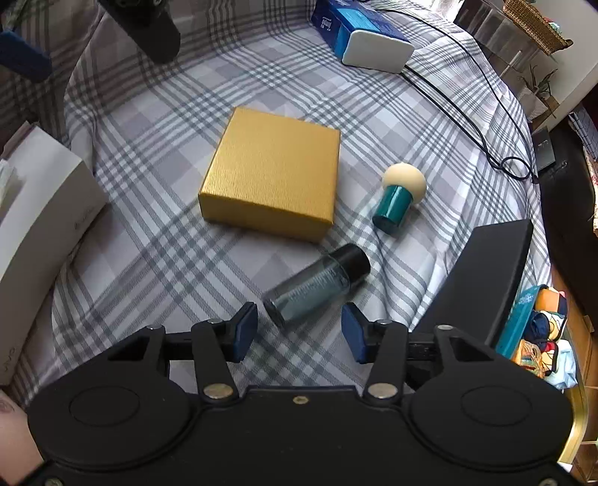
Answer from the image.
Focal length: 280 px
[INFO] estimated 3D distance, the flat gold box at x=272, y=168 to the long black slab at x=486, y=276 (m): 0.173
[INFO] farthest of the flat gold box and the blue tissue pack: blue tissue pack
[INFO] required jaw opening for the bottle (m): 0.026
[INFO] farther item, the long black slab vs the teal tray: teal tray
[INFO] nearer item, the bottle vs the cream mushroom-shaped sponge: bottle
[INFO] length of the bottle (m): 0.071
